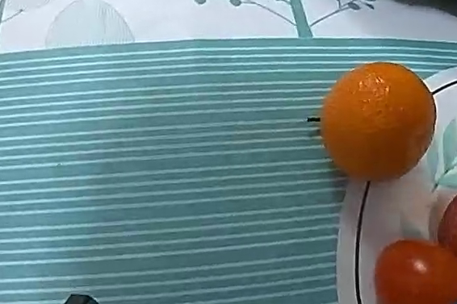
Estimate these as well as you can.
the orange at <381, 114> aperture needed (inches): 1.4
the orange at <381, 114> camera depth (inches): 5.7
